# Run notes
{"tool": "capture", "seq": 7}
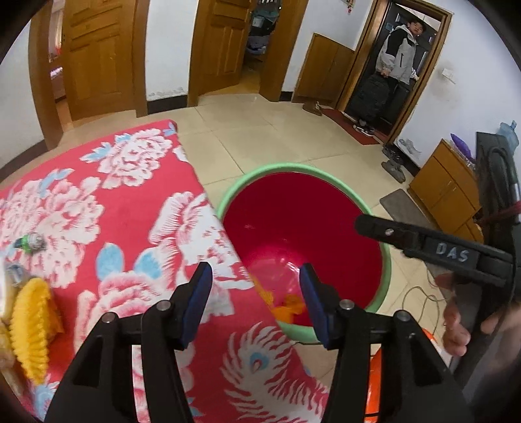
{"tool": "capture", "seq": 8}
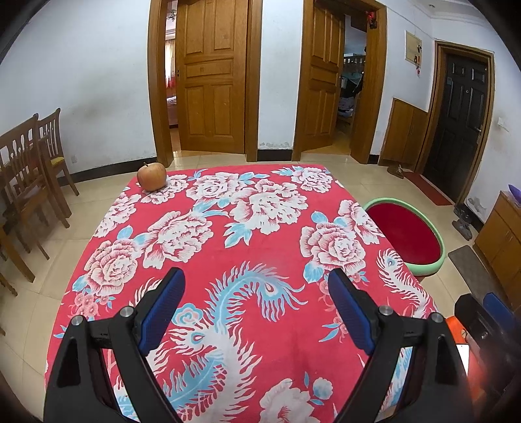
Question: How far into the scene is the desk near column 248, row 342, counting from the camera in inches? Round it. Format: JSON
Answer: {"value_in": 7}

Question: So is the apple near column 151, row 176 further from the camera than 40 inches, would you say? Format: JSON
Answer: {"value": false}

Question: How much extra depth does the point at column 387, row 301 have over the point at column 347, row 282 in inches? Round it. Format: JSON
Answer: {"value_in": 5}

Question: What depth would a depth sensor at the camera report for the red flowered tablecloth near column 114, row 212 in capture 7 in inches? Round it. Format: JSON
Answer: {"value_in": 7}

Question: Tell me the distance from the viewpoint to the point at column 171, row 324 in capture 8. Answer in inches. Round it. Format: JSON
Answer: {"value_in": 7}

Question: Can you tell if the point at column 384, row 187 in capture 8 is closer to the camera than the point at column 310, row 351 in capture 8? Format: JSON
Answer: {"value": false}

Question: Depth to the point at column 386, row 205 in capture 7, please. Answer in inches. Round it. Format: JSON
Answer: {"value_in": 47}

